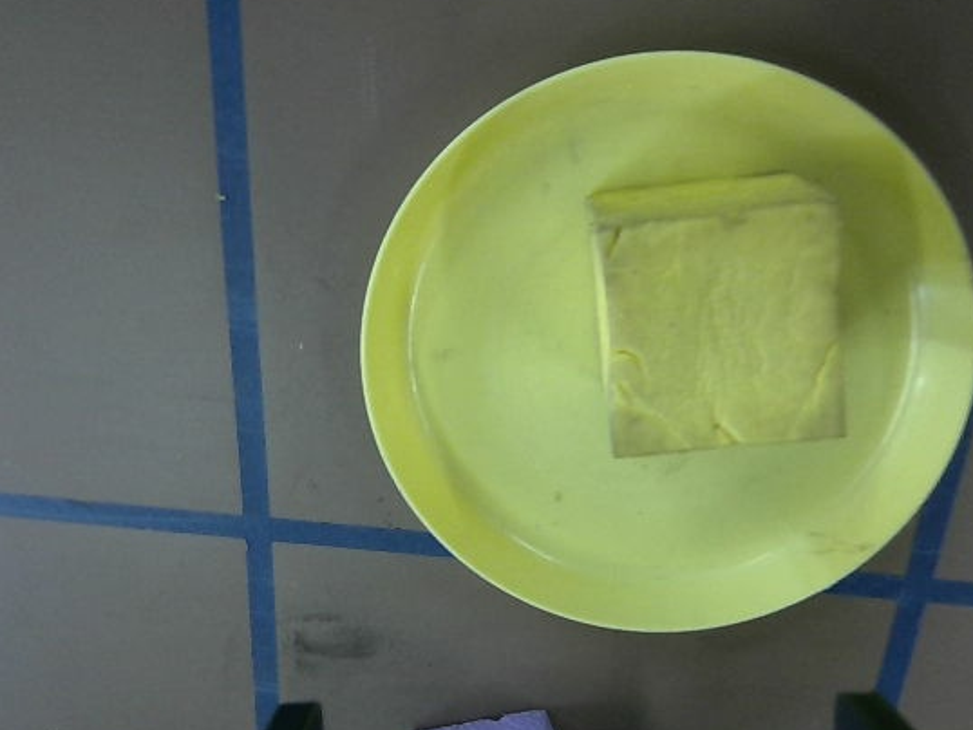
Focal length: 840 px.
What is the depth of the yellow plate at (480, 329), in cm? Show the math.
True span ≈ 18.2 cm
Edge pixels: (670, 53), (670, 629)
Span in the image = 629 − 53 = 576 px
Distance from the camera = focal length × true span ÷ span in the image = 840 × 18.2 ÷ 576 = 26.5 cm
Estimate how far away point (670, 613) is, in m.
0.29
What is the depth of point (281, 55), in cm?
24.7
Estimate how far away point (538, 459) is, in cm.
28.4
